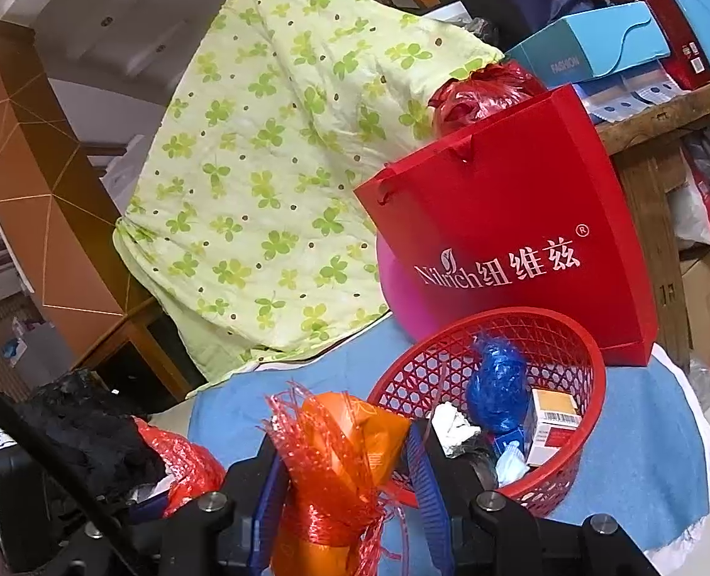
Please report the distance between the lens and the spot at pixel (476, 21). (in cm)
That's 63.3 cm.

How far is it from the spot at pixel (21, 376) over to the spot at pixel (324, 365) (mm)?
It's about 4318 mm.

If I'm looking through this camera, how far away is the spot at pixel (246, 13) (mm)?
Depth: 1137 mm.

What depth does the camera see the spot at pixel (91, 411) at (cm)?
I'd estimate 99.8 cm.

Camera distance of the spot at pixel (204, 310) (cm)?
Maybe 126.2 cm.

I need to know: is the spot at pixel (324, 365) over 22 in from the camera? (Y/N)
Y

